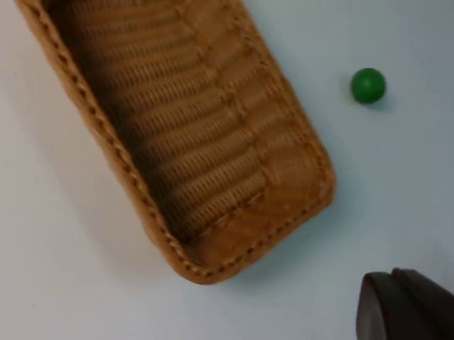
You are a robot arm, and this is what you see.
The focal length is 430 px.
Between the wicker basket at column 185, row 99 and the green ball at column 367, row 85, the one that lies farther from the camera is the green ball.
